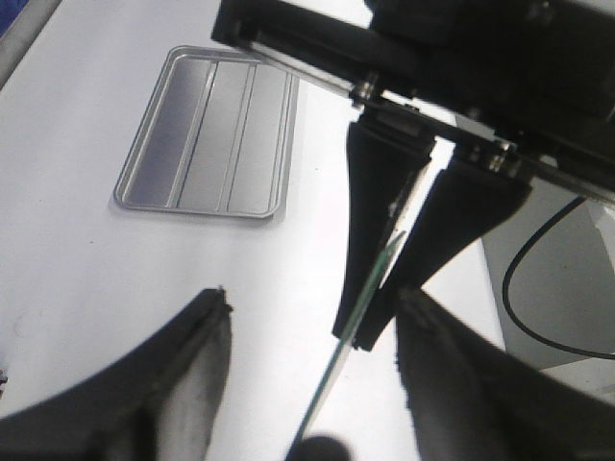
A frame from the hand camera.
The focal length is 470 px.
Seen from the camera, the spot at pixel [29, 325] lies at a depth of 0.349 meters.
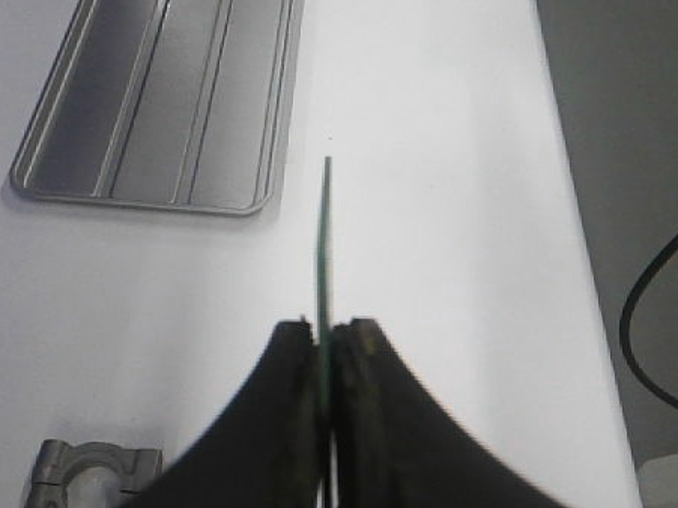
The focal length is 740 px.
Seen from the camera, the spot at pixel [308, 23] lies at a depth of 0.509 meters.
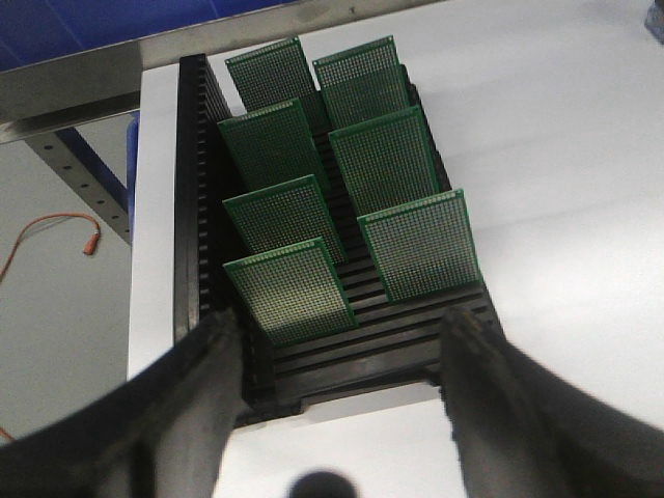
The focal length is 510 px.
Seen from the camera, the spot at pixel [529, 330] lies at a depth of 0.334 meters.
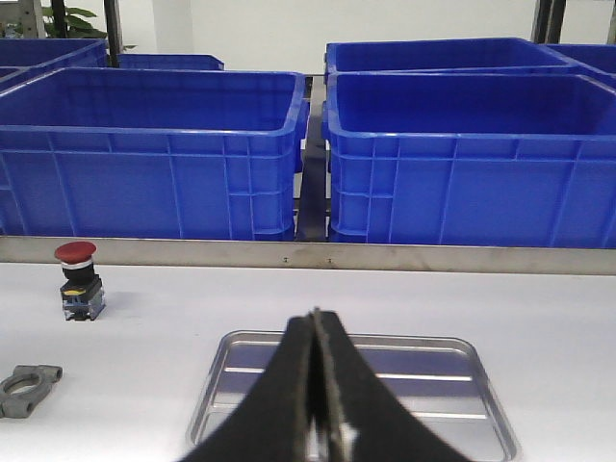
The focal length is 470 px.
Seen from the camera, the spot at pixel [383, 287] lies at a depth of 0.563 meters.
